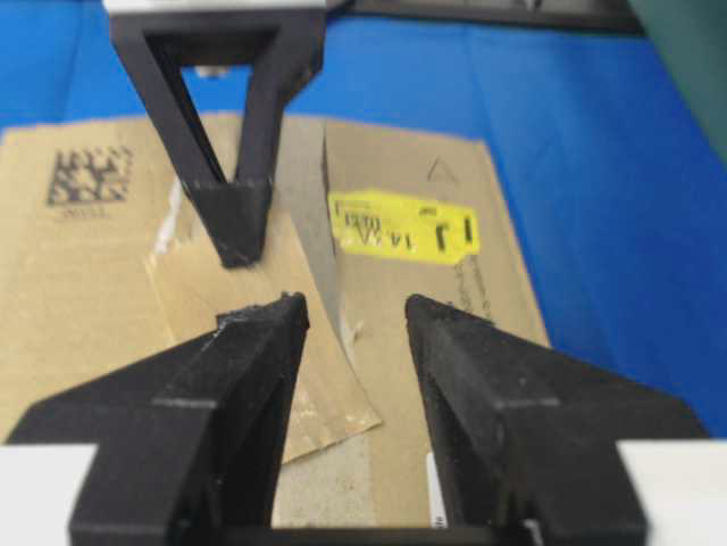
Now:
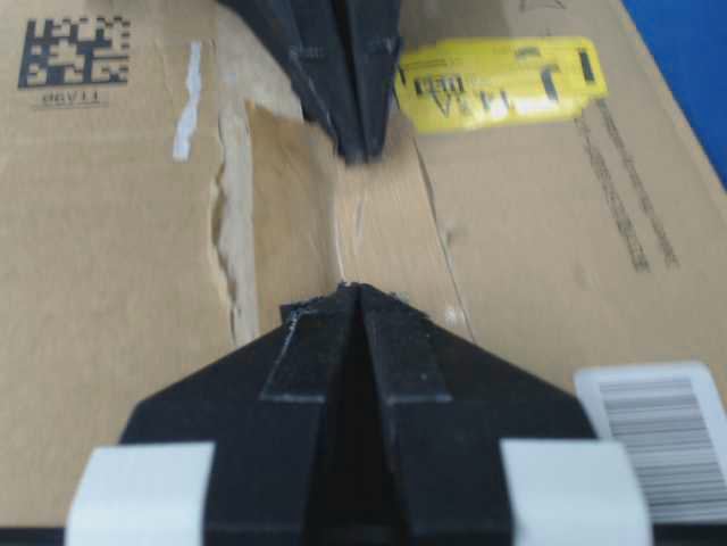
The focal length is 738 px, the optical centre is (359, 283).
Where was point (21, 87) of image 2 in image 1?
[48, 204]
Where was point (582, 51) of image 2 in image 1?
[466, 218]
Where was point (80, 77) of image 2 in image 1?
[92, 196]
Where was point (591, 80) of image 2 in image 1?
[469, 240]
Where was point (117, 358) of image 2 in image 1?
hidden
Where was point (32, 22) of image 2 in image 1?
[60, 153]
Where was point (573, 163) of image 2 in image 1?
[448, 295]
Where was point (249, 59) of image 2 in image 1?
hidden
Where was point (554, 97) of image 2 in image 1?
[443, 247]
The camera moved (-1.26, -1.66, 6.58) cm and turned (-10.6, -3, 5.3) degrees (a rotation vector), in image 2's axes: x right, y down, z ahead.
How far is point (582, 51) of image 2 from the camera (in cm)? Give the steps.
In image 1: (466, 218)
Lens distortion: small
With the camera's turn undone = (466, 218) rotated by (10.6, 3, -5.3) degrees = (497, 63)
Disparity in x = 497 − 582 = -85 px
Pixels from centre = 497 − 359 = 138 px
Depth = (focal length × move right − pixels from centre × move ahead) / disparity = (738 × (-1.26) − 138 × 6.58) / (-85) = (-929.88 − 908.04) / (-85) = -1837.92 / (-85) = 21.6 cm
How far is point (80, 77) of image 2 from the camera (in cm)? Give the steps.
In image 1: (92, 196)
Lens distortion: small
With the camera's turn undone = (92, 196) rotated by (10.6, 3, -5.3) degrees = (113, 80)
Disparity in x = 113 − 80 = 33 px
Pixels from centre = 113 − 359 = -246 px
Depth = (focal length × move right − pixels from centre × move ahead) / disparity = (738 × (-1.26) − (-246) × 6.58) / 33 = (-929.88 − (-1618.68)) / 33 = 688.8 / 33 = 20.9 cm
